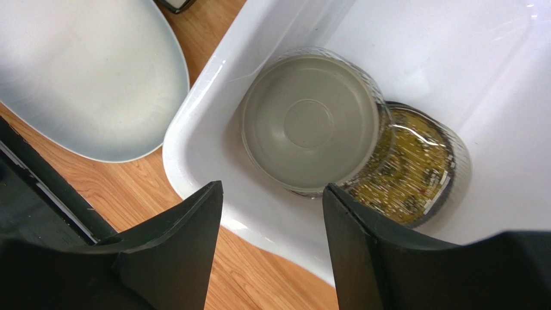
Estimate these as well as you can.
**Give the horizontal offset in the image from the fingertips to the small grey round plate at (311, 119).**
My estimate is 4.2 cm right.

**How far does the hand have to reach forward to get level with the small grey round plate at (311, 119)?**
13.5 cm forward.

